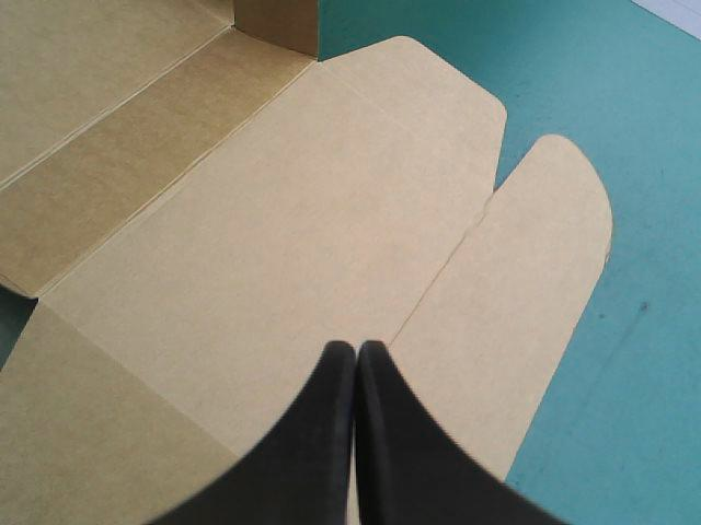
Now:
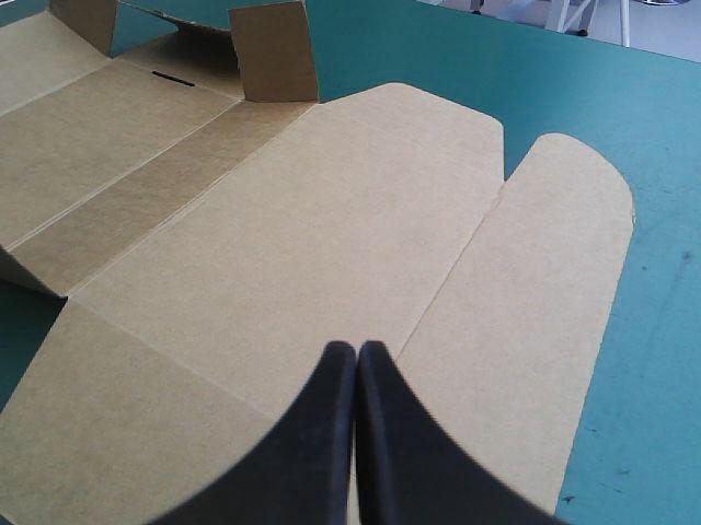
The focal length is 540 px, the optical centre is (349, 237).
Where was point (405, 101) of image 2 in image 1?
[409, 64]
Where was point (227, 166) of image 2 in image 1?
[209, 137]
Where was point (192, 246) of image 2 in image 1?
[168, 242]
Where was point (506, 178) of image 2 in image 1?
[495, 188]
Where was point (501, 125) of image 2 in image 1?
[505, 113]
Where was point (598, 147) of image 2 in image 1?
[594, 157]
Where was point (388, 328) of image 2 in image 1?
hidden
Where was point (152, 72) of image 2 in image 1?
out of view
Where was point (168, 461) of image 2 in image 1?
[139, 487]
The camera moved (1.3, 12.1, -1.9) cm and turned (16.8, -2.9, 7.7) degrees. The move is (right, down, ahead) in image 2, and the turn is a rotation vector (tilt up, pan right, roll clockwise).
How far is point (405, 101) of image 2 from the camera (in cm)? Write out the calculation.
Same point in image 1: (409, 64)
Lens distortion: small
With the camera's turn undone = (409, 64) rotated by (-16.8, 2.9, -7.7) degrees = (421, 219)
Parallax in y = 219 − 101 = 118 px
Pixels from centre = 219 − 237 = -18 px
Depth = (focal length × move down − pixels from centre × move ahead) ÷ parallax = (540 × 12.1 − (-18) × (-1.9)) ÷ 118 = (6534 − 34.2) ÷ 118 = 6499.8 ÷ 118 = 55.1 cm
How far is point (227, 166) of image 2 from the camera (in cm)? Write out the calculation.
Same point in image 1: (209, 137)
Lens distortion: small
With the camera's turn undone = (209, 137) rotated by (-16.8, 2.9, -7.7) degrees = (237, 314)
Parallax in y = 314 − 166 = 148 px
Pixels from centre = 314 − 237 = 77 px
Depth = (focal length × move down − pixels from centre × move ahead) ÷ parallax = (540 × 12.1 − 77 × (-1.9)) ÷ 148 = (6534 − (-146.3)) ÷ 148 = 6680.3 ÷ 148 = 45.1 cm
